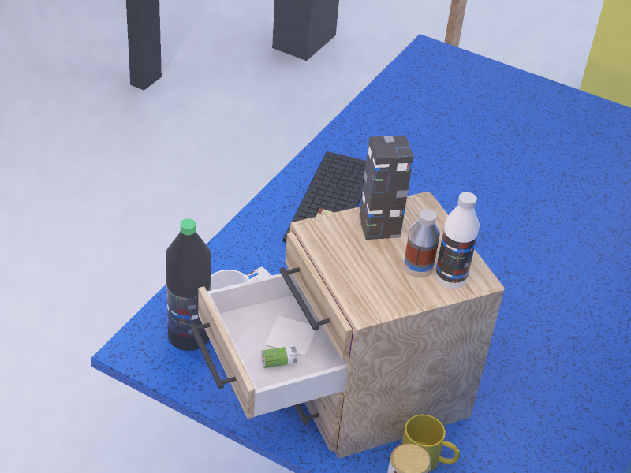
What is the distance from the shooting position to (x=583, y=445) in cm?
212.4

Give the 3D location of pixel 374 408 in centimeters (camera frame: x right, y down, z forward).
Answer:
(10.9, 31.9, 199.8)

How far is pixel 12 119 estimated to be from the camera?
416.6 cm

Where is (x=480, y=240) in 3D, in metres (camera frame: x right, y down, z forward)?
(0.392, 0.008, 2.563)

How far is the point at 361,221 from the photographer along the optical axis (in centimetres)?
201.9

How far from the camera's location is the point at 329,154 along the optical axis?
2741 mm

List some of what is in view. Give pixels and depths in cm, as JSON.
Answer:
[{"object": "mug", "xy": [431, 436], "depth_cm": 207.4}, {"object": "tile", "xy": [291, 335], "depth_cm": 203.0}]

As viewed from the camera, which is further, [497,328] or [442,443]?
[497,328]

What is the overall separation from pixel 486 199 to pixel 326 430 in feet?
2.877

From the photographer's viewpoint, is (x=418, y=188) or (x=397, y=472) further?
(x=418, y=188)

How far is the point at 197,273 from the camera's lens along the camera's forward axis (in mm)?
2098

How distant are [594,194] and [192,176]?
1716 millimetres

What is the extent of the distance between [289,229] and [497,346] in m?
0.558

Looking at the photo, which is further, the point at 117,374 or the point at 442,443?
the point at 117,374

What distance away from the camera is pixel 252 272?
238.5 centimetres

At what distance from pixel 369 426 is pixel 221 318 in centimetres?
34.9

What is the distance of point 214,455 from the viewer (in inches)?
120.34

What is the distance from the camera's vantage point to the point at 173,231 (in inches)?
147.68
